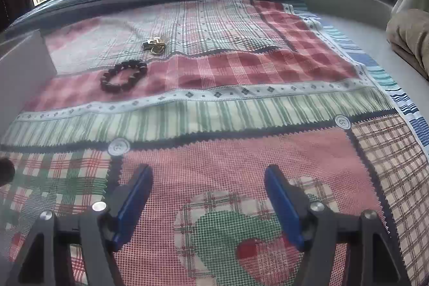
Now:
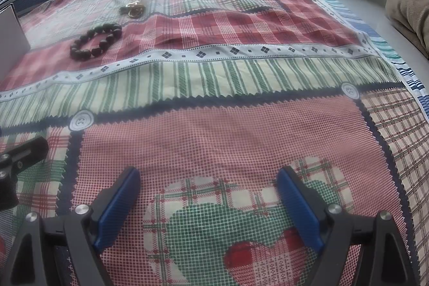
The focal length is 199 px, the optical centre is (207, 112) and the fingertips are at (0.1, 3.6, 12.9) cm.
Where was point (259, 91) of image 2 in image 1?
[264, 126]
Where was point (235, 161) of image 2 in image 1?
[245, 179]
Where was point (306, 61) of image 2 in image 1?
[306, 98]
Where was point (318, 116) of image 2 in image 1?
[313, 145]
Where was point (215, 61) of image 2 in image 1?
[229, 101]
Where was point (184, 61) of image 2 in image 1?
[204, 101]
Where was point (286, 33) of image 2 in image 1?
[290, 72]
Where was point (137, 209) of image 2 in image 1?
[169, 216]
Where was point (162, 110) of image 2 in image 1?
[189, 141]
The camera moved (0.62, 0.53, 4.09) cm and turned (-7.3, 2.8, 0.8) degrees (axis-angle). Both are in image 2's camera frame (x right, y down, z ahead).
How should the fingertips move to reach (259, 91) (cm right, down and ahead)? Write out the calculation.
In image 1: (264, 126)
Lens distortion: small
Corrected for the turn = (264, 126) rotated by (7.3, -2.8, -0.8) degrees = (254, 100)
Parallax in y = 100 − 91 = 9 px, too small to triangulate
Estimated depth ≈ 15.5 cm
Right of the camera = (x − centre x) × depth ÷ focal length = (259 − 207) × 15.5 ÷ 199 = 4.1 cm
Down from the camera = (y − centre y) × depth ÷ focal length = (91 − 112) × 15.5 ÷ 199 = -1.6 cm
From the fingertips = (right, down, depth) − fingertips = (4.1, -1.6, 15.5) − (0.1, 3.6, 12.9) = (4.0, -5.2, 2.6) cm
Would the fingertips close on that exact spot? no
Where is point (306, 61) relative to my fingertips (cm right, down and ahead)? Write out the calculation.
In image 1: (306, 98)
Lens distortion: too large to triangulate
Estimated depth ≈ 18.5 cm
Right of the camera ≈ 10.4 cm
Down from the camera ≈ -5.3 cm
From the fingertips = (right, down, depth) − fingertips = (10.4, -5.3, 18.5) − (0.1, 3.6, 12.9) = (10.3, -8.9, 5.6) cm
Would the fingertips close on that exact spot? no
